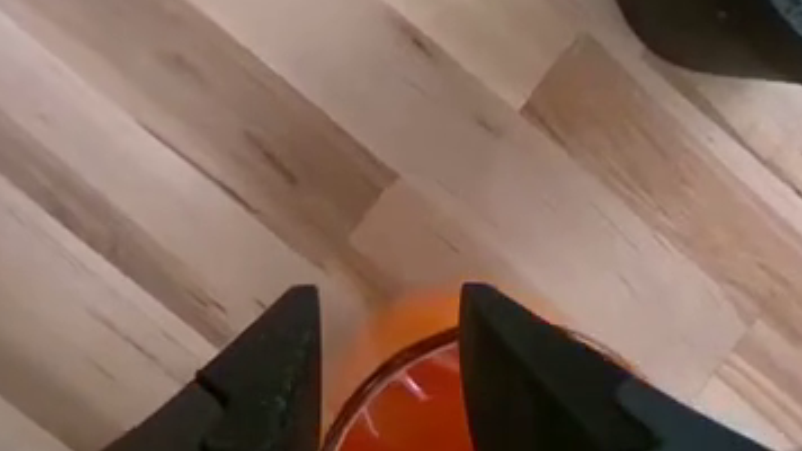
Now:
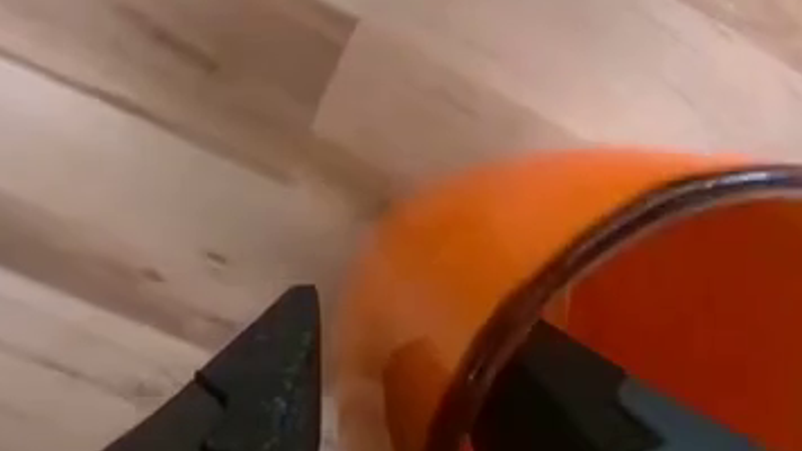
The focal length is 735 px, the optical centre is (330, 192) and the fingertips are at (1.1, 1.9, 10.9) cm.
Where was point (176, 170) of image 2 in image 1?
[252, 242]
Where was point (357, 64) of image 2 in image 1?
[389, 204]
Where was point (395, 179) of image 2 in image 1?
[396, 285]
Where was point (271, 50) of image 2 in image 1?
[335, 181]
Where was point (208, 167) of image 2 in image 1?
[273, 246]
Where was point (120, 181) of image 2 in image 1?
[215, 240]
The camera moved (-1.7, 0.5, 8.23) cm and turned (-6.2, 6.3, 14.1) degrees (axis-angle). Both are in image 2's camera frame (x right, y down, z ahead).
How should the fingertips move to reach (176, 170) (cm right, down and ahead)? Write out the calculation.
Match in image 1: (252, 242)
Lens distortion: small
With the camera's turn undone = (252, 242) rotated by (6.2, -6.3, -14.1) degrees = (175, 191)
Shift in y = 191 - 170 = 21 px
Pixels from centre = 191 - 192 = -1 px
Depth = (focal length * move down - pixels from centre * move ahead) / shift = (735 * 0.5 - (-1) * 8.23) / 21 = (367.5 - (-8.23)) / 21 = 375.73 / 21 = 17.9 cm
Right of the camera = (x - centre x) * depth / focal length = (176 - 330) * 17.9 / 735 = -3.8 cm
Down from the camera = (y - centre y) * depth / focal length = (170 - 192) * 17.9 / 735 = -0.5 cm
From the fingertips = (right, down, depth) - fingertips = (-3.8, -0.5, 17.9) - (1.1, 1.9, 10.9) = (-4.9, -2.4, 7.0) cm
Would the fingertips close on that exact spot? no
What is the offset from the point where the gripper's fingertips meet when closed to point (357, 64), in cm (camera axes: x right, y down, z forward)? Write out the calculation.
Match in image 1: (389, 204)
Lens distortion: small
With the camera's turn undone = (389, 204) rotated by (6.2, -6.3, -14.1) degrees = (300, 120)
Shift in x = 300 - 357 = -57 px
Pixels from centre = 300 - 330 = -30 px
Depth = (focal length * move right - pixels from centre * move ahead) / shift = (735 * (-1.7) - (-30) * 8.23) / (-57) = (-1249.5 - (-246.9)) / (-57) = -1002.6 / (-57) = 17.6 cm
Right of the camera = (x - centre x) * depth / focal length = (357 - 330) * 17.6 / 735 = 0.6 cm
Down from the camera = (y - centre y) * depth / focal length = (64 - 192) * 17.6 / 735 = -3.1 cm
From the fingertips = (right, down, depth) - fingertips = (0.6, -3.1, 17.6) - (1.1, 1.9, 10.9) = (-0.5, -5.0, 6.7) cm
Would the fingertips close on that exact spot? no
